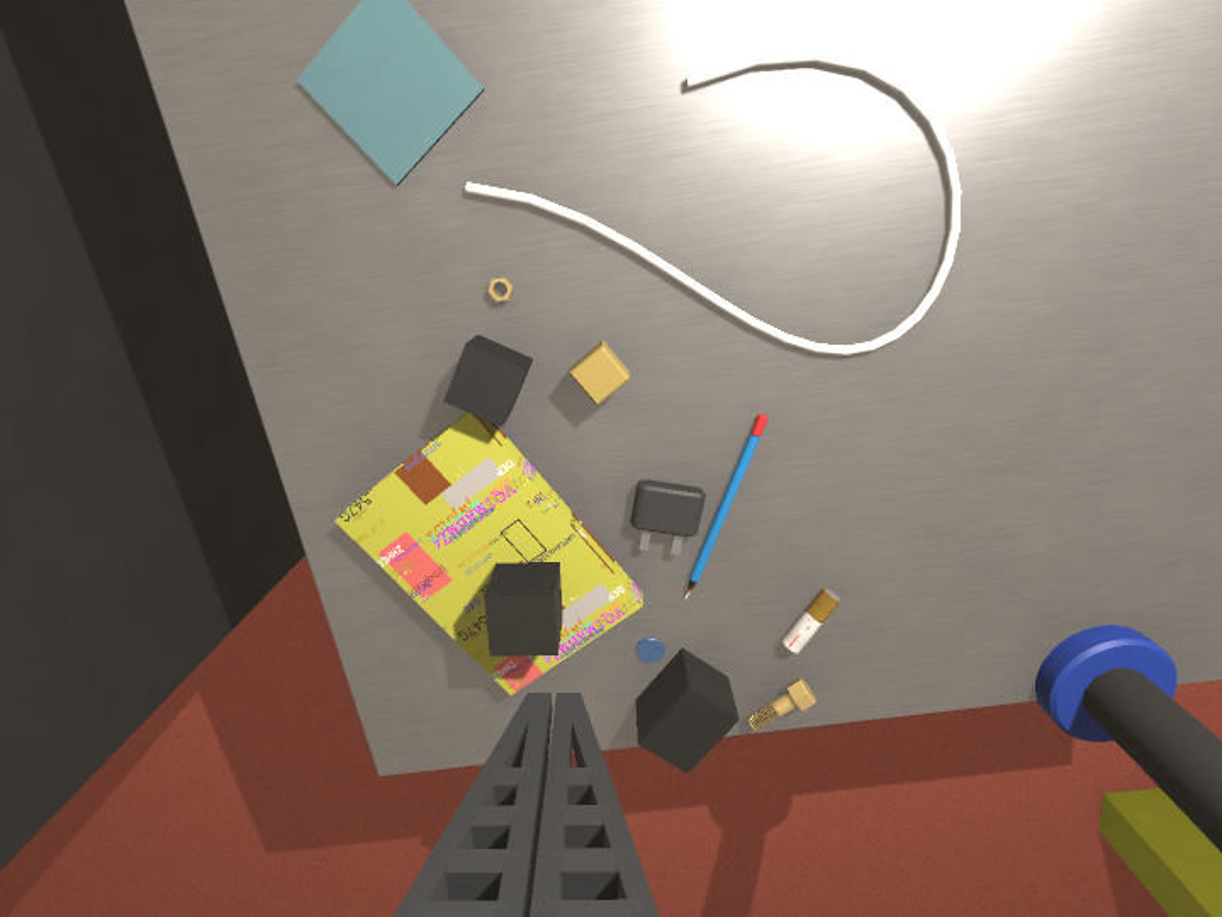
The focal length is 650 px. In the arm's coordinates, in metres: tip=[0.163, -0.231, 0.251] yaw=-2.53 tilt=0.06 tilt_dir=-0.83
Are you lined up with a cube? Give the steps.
Cube: at (599, 372)
Going straight down, the gripper lands at: (593, 381)
Error right in the picture ≈ 0.003 m
Error up in the picture ≈ 0.005 m
Picture right, in the arm's axes = (cos(yaw), sin(yaw)) = (cos(-2.53), sin(-2.53)) = (-0.819, -0.574)
Picture up, in the arm's axes = (-sin(yaw), cos(yaw)) = (0.574, -0.819)
Move = error right × picture right + error up × picture up = 0.003 × (-0.819, -0.574) + 0.005 × (0.574, -0.819) = (0.000, -0.006) m
Target = tip + move = (0.163, -0.231) + (0.000, -0.006) = (0.163, -0.237) m
Length of the move = √(0.000² + (-0.006)²) = 0.006 m
Lined up (within 0.02 m)? 0.006 < 0.02, so yes
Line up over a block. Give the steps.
Block: at (487, 379)
Going straight down, the gripper lands at: (593, 381)
Error right in the picture ≈ -0.061 m
Error up in the picture ≈ 0.004 m
Picture right, in the arm's axes = (cos(yaw), sin(yaw)) = (cos(-2.53), sin(-2.53)) = (-0.819, -0.574)
Picture up, in the arm's axes = (-sin(yaw), cos(yaw)) = (0.574, -0.819)
Move = error right × picture right + error up × picture up = -0.061 × (-0.819, -0.574) + 0.004 × (0.574, -0.819) = (0.052, 0.032) m
Target = tip + move = (0.163, -0.231) + (0.052, 0.032) = (0.215, -0.199) m
Length of the move = √(0.052² + 0.032²) = 0.061 m
Lined up before the move (within 0.02 m)? 0.061 ≥ 0.02, so no
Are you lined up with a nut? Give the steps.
Nut: at (493, 289)
Going straight down, the gripper lands at: (593, 381)
Error right in the picture ≈ -0.061 m
Error up in the picture ≈ 0.051 m
Picture right, in the arm's axes = (cos(yaw), sin(yaw)) = (cos(-2.53), sin(-2.53)) = (-0.819, -0.574)
Picture up, in the arm's axes = (-sin(yaw), cos(yaw)) = (0.574, -0.819)
Move = error right × picture right + error up × picture up = -0.061 × (-0.819, -0.574) + 0.051 × (0.574, -0.819) = (0.079, -0.007) m
Target = tip + move = (0.163, -0.231) + (0.079, -0.007) = (0.242, -0.238) m
Length of the move = √(0.079² + (-0.007)²) = 0.079 m
Lined up (within 0.02 m)? 0.079 ≥ 0.02, so no
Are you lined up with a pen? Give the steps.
Pen: at (727, 500)
Going straight down, the gripper lands at: (593, 381)
Error right in the picture ≈ 0.088 m
Error up in the picture ≈ -0.085 m
Picture right, in the arm's axes = (cos(yaw), sin(yaw)) = (cos(-2.53), sin(-2.53)) = (-0.819, -0.574)
Picture up, in the arm's axes = (-sin(yaw), cos(yaw)) = (0.574, -0.819)
Move = error right × picture right + error up × picture up = 0.088 × (-0.819, -0.574) + (-0.085) × (0.574, -0.819) = (-0.121, 0.019) m
Target = tip + move = (0.163, -0.231) + (-0.121, 0.019) = (0.042, -0.212) m
Length of the move = √((-0.121)² + 0.019²) = 0.122 m
Lined up (within 0.02 m)? 0.122 ≥ 0.02, so no
